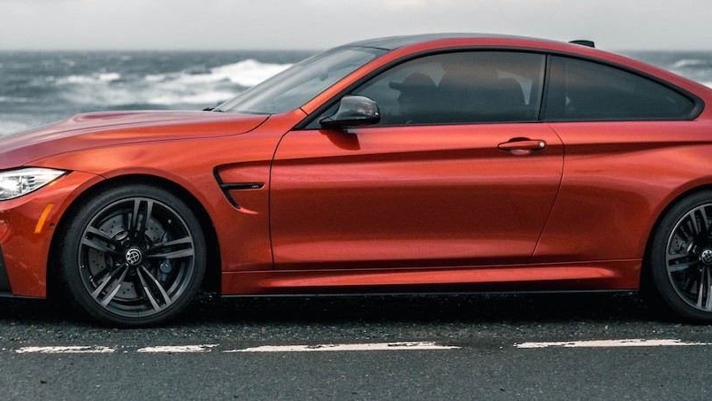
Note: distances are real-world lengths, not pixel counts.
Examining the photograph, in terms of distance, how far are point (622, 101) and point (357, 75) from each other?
5.08ft

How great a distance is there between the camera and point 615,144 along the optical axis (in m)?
6.03

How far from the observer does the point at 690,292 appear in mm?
6137

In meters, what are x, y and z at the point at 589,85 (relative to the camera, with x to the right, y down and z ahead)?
(1.32, -0.65, 6.16)

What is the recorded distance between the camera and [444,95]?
5974 mm

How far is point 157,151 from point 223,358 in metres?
1.17

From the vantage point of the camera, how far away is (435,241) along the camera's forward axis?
5.83 metres

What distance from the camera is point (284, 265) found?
18.9 feet

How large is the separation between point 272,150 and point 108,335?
4.17 ft

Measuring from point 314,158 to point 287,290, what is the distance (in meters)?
0.72

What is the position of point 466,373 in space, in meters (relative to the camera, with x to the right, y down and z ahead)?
(0.51, 0.79, 5.00)

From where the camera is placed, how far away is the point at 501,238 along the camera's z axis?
591 centimetres

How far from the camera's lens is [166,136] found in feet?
18.9

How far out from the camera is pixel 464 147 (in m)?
5.82

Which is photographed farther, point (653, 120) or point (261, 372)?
point (653, 120)

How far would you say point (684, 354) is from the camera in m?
5.43

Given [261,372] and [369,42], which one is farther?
[369,42]

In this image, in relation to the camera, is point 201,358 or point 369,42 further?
point 369,42

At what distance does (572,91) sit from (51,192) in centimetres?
288

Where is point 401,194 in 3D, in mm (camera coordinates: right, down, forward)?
(243, -33, 5754)

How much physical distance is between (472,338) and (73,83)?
227 ft
